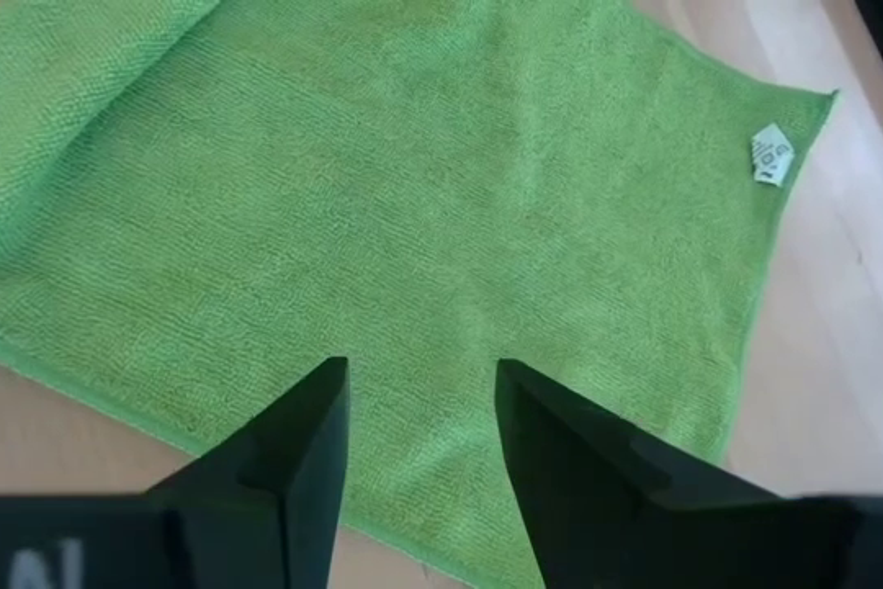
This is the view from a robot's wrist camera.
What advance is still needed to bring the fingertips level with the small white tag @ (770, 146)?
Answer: 20.6cm
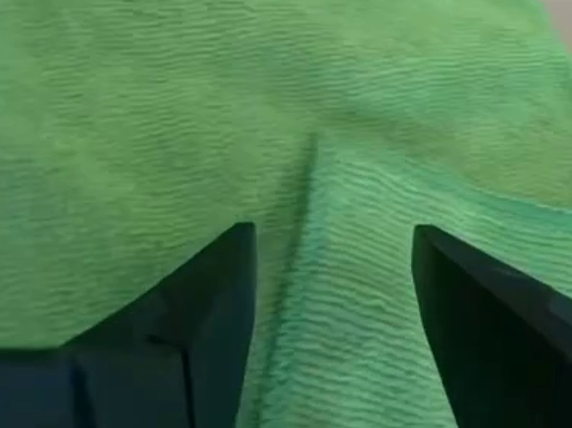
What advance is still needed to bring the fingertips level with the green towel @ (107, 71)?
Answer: 2.2cm
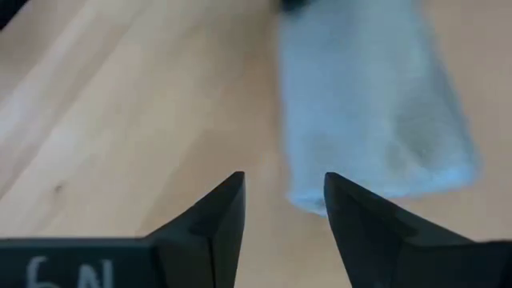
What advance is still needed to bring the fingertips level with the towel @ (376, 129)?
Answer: 8.0cm
